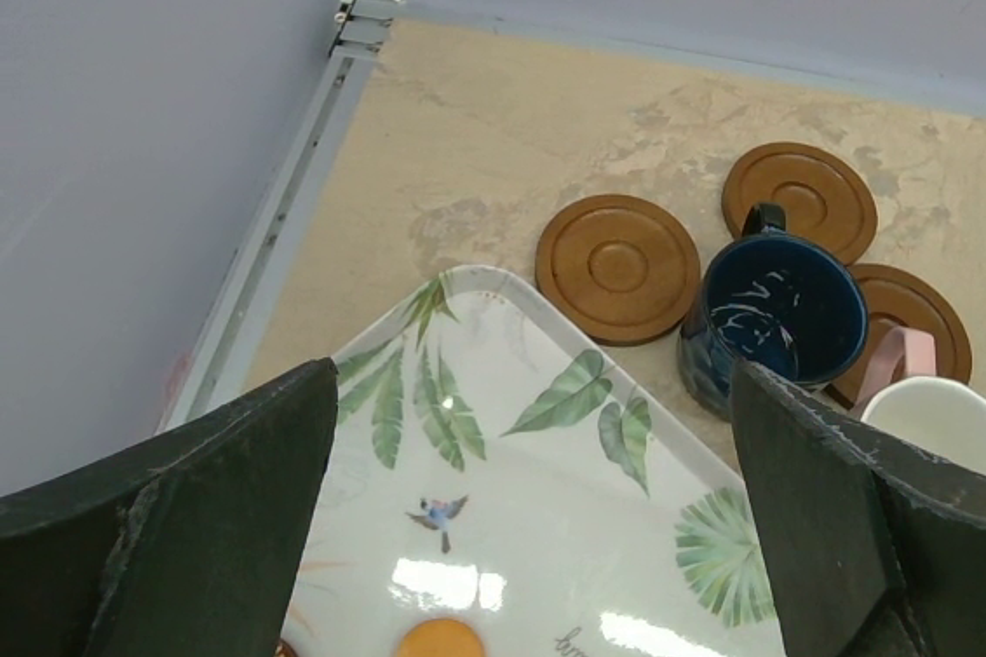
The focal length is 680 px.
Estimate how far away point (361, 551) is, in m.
0.36
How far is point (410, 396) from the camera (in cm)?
40.1
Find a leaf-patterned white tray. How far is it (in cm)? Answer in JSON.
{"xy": [513, 492], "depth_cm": 37.8}
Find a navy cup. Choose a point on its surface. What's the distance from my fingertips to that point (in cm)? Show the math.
Where the fingertips would meet: at (530, 376), depth ≈ 14.8 cm
Navy cup: at (779, 305), depth ≈ 40.8 cm
Forward = object depth - fingertip depth = 40.8 - 14.8 = 26.0 cm
Right of the fingertips ≈ 13.5 cm
Down from the fingertips ≈ 0.1 cm
Straight-line distance = sqrt(forward^2 + right^2 + down^2) = sqrt(26.0^2 + 13.5^2 + 0.1^2) = 29.3 cm
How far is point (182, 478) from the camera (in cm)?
8.7
